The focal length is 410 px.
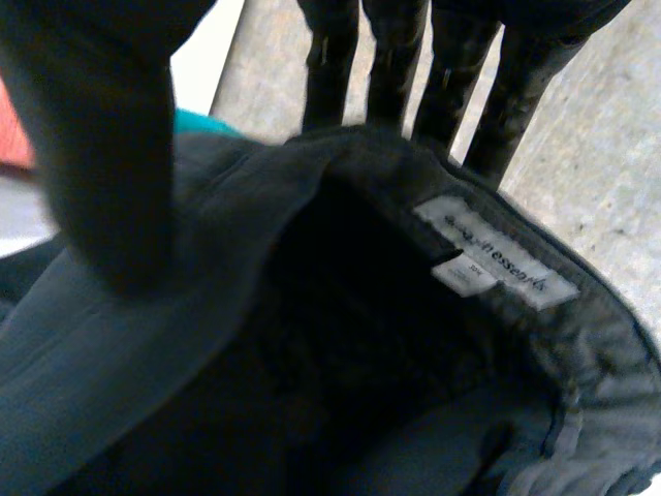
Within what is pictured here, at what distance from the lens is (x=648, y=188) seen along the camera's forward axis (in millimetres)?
449

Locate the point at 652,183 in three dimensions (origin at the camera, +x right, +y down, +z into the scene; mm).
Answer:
(360, -68, 446)

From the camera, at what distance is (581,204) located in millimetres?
485

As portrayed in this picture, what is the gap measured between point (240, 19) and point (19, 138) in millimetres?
563

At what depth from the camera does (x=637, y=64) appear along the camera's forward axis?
1.463 feet

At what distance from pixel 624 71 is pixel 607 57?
2.5 centimetres

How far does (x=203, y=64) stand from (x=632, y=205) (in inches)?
27.95

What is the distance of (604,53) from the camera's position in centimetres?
46.1

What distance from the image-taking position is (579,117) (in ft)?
1.57

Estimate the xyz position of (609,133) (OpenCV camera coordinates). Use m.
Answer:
(0.326, -0.128, 0.464)

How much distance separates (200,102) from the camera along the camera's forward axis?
790mm

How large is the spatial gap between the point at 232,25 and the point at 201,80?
0.12m

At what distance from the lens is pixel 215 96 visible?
2.680ft

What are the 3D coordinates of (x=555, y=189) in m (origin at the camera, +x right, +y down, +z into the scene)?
(0.282, -0.068, 0.500)

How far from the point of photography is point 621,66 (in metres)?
0.45

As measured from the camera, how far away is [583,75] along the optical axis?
475 millimetres
